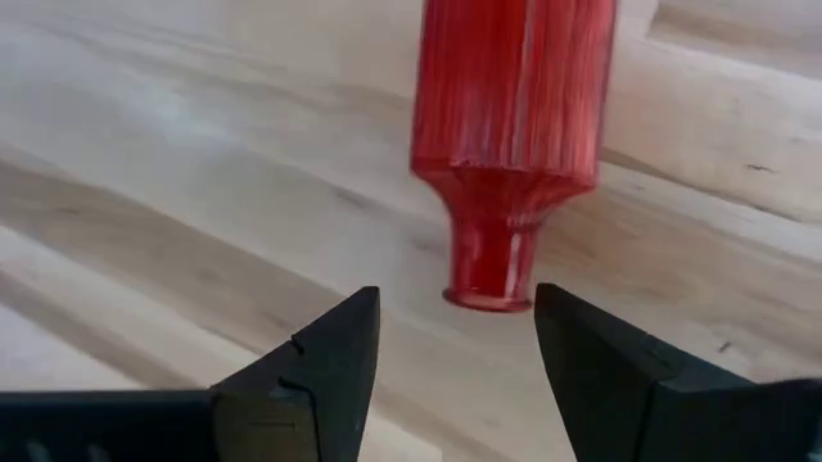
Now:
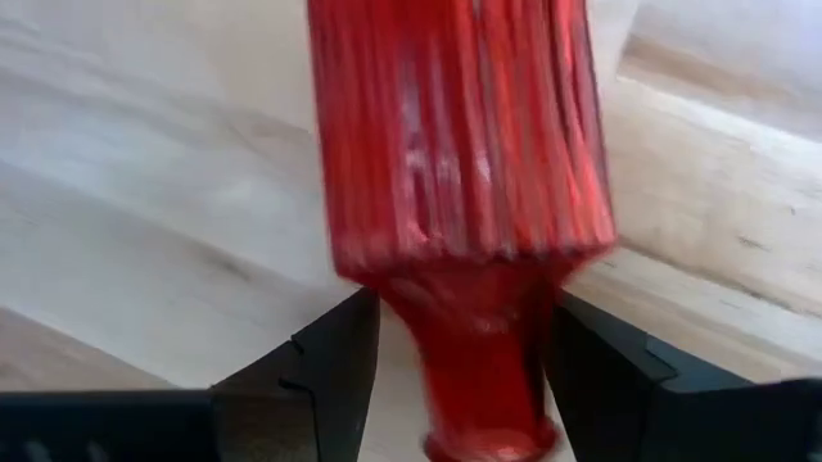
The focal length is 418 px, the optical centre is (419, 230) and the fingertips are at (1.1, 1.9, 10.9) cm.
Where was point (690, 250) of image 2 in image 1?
[707, 176]
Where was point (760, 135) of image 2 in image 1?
[772, 79]
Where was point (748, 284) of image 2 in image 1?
[756, 201]
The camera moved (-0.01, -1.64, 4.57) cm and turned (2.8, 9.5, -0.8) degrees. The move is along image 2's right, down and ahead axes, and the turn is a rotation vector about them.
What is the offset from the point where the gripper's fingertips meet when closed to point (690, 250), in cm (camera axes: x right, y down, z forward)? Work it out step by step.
In image 1: (707, 176)
Lens distortion: small
With the camera's turn undone = (707, 176) rotated by (-2.8, -9.5, 0.8) degrees = (614, 204)
Parallax in x = 614 − 690 = -76 px
Pixels from centre = 614 − 419 = 195 px
Depth = (focal length × move right − pixels from centre × move ahead) ÷ parallax = (418 × (-0.01) − 195 × 4.57) ÷ (-76) = (-4.18 − 891.15) ÷ (-76) = -895.33 ÷ (-76) = 11.8 cm
Right of the camera = (x − centre x) × depth ÷ focal length = (690 − 419) × 11.8 ÷ 418 = 7.7 cm
Down from the camera = (y − centre y) × depth ÷ focal length = (250 − 230) × 11.8 ÷ 418 = 0.6 cm
Offset = (right, down, depth) − fingertips = (7.7, 0.6, 11.8) − (1.1, 1.9, 10.9) = (6.6, -1.3, 0.9) cm
Would closing now pinch that exact spot? no
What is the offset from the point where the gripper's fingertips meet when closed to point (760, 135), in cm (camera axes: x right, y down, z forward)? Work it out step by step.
In image 1: (772, 79)
Lens distortion: small
With the camera's turn undone = (772, 79) rotated by (-2.8, -9.5, 0.8) degrees = (665, 121)
Parallax in x = 665 − 760 = -95 px
Pixels from centre = 665 − 419 = 246 px
Depth = (focal length × move right − pixels from centre × move ahead) ÷ parallax = (418 × (-0.01) − 246 × 4.57) ÷ (-95) = (-4.18 − 1124.22) ÷ (-95) = -1128.4 ÷ (-95) = 11.9 cm
Right of the camera ≈ 9.9 cm
Down from the camera ≈ -2.7 cm
Offset = (right, down, depth) − fingertips = (9.9, -2.7, 11.9) − (1.1, 1.9, 10.9) = (8.8, -4.6, 1.0) cm
Would closing now pinch that exact spot? no
